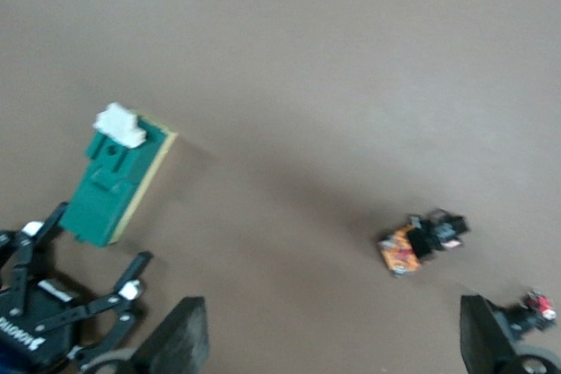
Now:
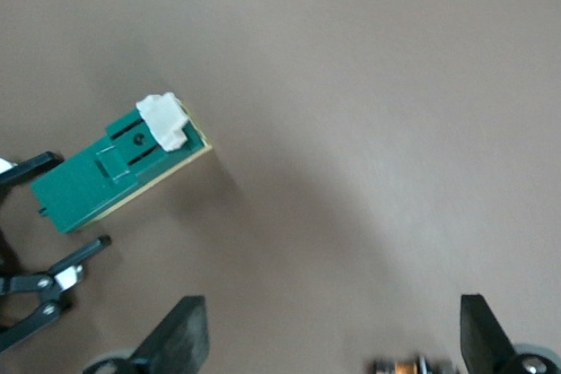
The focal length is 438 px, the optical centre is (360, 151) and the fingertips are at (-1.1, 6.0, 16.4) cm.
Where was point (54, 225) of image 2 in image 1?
[92, 246]
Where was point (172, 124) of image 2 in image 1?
[125, 125]
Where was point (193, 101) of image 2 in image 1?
[143, 103]
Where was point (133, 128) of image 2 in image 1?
[104, 144]
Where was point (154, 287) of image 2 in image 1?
[201, 273]
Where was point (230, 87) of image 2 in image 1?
[165, 79]
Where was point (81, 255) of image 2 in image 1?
[132, 271]
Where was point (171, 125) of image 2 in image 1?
[125, 126]
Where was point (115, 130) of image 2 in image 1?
[91, 152]
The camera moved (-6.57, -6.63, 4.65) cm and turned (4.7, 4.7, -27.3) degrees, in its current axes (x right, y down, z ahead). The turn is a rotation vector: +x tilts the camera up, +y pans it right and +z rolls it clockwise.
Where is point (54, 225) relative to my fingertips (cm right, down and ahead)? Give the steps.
In image 1: (92, 246)
Lens distortion: small
With the camera's turn undone = (92, 246) rotated by (-4.7, -4.7, 27.3) degrees = (14, 137)
Disparity in y = 137 − 225 = -88 px
Pixels from centre = 137 − 151 = -14 px
Depth = (focal length × move down − pixels from centre × move ahead) / disparity = (438 × (-6.63) − (-14) × 4.65) / (-88) = (-2903.94 − (-65.1)) / (-88) = -2838.84 / (-88) = 32.3 cm
Right of the camera ≈ -22.9 cm
Down from the camera ≈ 5.5 cm
From the fingertips = (right, down, depth) − fingertips = (-22.9, 5.5, 32.3) − (-1.1, 6.0, 16.4) = (-21.8, -0.5, 15.9) cm
Would the fingertips close on that exact spot? no
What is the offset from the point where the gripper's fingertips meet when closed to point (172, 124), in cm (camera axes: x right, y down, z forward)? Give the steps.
In image 1: (125, 125)
Lens distortion: small
With the camera's turn undone = (125, 125) rotated by (-4.7, -4.7, 27.3) degrees = (113, 42)
Disparity in y = 42 − 124 = -82 px
Pixels from centre = 42 − 151 = -109 px
Depth = (focal length × move down − pixels from centre × move ahead) / disparity = (438 × (-6.63) − (-109) × 4.65) / (-82) = (-2903.94 − (-506.85)) / (-82) = -2397.09 / (-82) = 29.2 cm
Right of the camera = (x − centre x) × depth / focal length = (172 − 360) × 29.2 / 438 = -12.5 cm
Down from the camera = (y − centre y) × depth / focal length = (124 − 151) × 29.2 / 438 = -1.8 cm
From the fingertips = (right, down, depth) − fingertips = (-12.5, -1.8, 29.2) − (-1.1, 6.0, 16.4) = (-11.4, -7.8, 12.8) cm
Would the fingertips close on that exact spot? no
